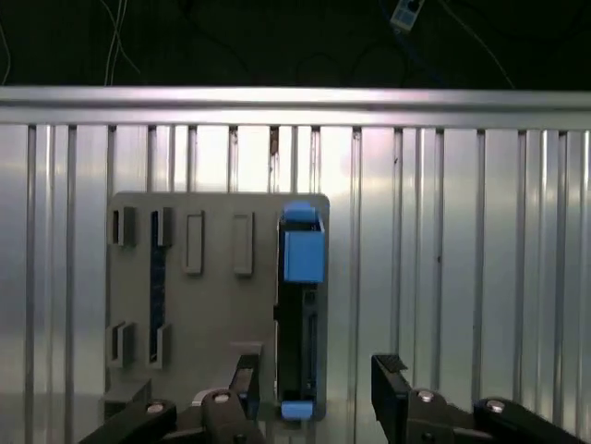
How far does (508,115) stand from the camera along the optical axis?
1.148 ft

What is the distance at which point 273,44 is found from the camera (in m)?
1.150

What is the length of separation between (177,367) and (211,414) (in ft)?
0.906

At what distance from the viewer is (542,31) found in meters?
1.139

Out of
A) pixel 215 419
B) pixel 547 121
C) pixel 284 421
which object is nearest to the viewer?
pixel 215 419

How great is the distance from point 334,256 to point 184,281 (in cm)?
14.6

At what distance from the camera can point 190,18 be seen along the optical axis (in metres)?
1.156

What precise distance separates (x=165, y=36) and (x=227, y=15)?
0.209 metres

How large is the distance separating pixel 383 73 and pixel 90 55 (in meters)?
0.943

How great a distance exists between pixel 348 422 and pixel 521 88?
1.199 m

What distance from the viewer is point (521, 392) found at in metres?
0.352

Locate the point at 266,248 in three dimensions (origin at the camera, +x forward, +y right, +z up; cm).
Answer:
(34.6, -2.5, -2.1)

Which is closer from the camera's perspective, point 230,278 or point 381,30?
point 230,278

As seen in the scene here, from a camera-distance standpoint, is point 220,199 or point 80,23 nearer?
point 220,199

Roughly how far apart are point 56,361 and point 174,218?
0.614ft

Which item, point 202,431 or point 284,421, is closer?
point 202,431

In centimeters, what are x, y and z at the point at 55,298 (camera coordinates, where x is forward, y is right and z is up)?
(35.9, -23.5, -7.1)

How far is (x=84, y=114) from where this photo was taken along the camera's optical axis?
0.358 meters

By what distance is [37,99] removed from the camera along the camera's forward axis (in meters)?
0.357

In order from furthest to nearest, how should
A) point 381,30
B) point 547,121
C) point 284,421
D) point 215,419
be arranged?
point 381,30 → point 547,121 → point 284,421 → point 215,419

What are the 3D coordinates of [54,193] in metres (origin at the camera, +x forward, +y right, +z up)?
(0.359, -0.235, 0.032)

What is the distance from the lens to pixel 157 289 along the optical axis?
0.335 meters

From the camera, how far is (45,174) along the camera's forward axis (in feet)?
1.176
